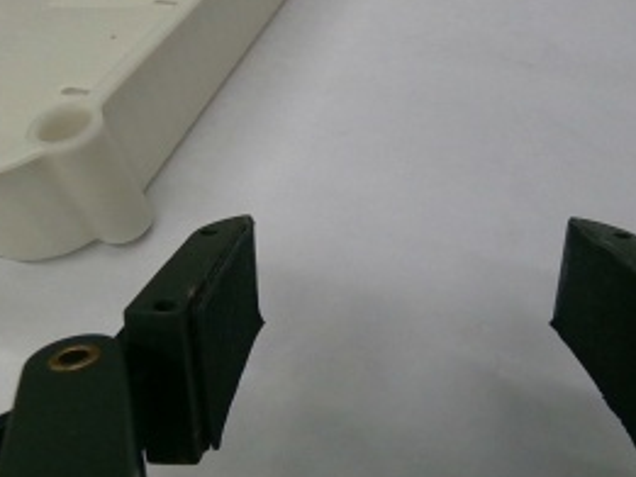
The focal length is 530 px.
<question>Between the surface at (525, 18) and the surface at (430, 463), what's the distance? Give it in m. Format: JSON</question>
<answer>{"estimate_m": 0.171}</answer>
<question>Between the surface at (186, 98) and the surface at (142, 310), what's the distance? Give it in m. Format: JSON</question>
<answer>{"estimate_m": 0.112}</answer>
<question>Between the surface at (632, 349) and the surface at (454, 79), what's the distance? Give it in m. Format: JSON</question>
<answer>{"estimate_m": 0.129}</answer>
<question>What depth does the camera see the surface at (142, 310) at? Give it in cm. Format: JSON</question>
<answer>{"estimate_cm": 6.9}</answer>
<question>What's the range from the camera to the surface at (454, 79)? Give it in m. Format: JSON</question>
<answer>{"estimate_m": 0.180}</answer>
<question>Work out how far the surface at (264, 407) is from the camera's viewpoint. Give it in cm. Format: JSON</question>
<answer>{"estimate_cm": 11.8}</answer>
